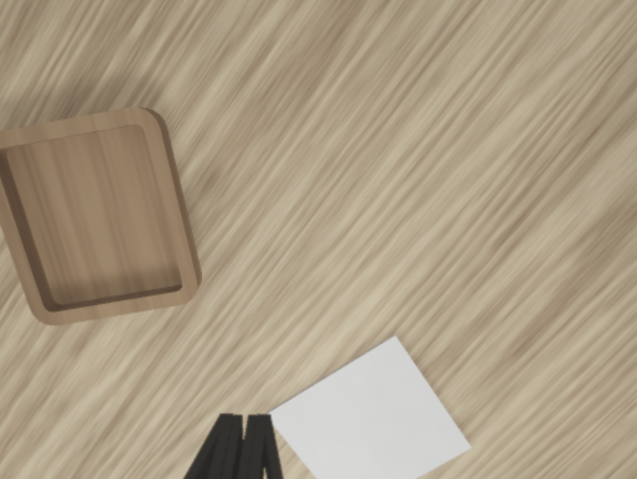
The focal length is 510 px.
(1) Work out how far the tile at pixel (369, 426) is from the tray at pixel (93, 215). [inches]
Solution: Approx. 7.5 in.
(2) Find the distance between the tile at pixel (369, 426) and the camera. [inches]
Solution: Approx. 11.4 in.
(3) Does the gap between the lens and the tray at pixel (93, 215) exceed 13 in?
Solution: No.
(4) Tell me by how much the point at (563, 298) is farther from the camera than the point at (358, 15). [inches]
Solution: Approx. 1.5 in.
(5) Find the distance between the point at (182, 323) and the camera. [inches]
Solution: Approx. 10.7 in.
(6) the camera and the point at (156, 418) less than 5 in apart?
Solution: No.
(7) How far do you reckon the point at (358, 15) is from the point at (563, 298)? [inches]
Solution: Approx. 7.1 in.
